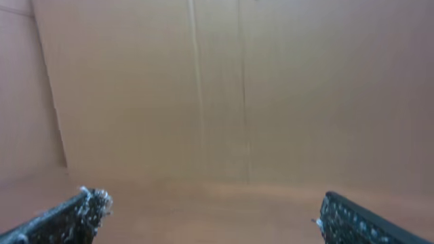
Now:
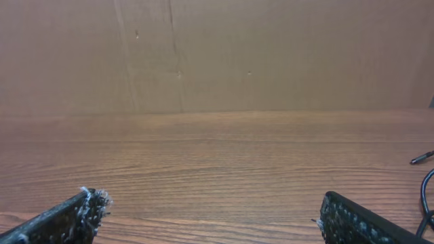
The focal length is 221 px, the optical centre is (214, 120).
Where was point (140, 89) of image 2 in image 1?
[209, 157]
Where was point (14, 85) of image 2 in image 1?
[111, 146]
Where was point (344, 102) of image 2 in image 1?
out of view
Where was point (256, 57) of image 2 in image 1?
[328, 134]
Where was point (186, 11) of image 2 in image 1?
[258, 91]
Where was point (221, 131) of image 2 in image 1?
[290, 211]
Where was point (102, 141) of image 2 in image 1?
[173, 207]
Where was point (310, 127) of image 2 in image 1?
[402, 219]
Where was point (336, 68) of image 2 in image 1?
[430, 149]
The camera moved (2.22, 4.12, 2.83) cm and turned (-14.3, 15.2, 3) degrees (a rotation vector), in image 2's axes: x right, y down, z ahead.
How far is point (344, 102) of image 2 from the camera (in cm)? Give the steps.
In image 1: out of view, so can't triangulate
Depth by eye ≈ 59.3 cm
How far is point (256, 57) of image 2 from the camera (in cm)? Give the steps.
In image 1: (328, 134)
Lens distortion: small
With the camera's turn undone = (328, 134) rotated by (14.3, -15.2, -3) degrees = (262, 75)
Parallax in y = 75 − 57 = 18 px
Pixels from centre = 75 − 120 = -45 px
Depth = (focal length × move down − pixels from centre × move ahead) ÷ parallax = (221 × 4.12 − (-45) × 2.83) ÷ 18 = (910.52 − (-127.35)) ÷ 18 = 1037.87 ÷ 18 = 57.7 cm
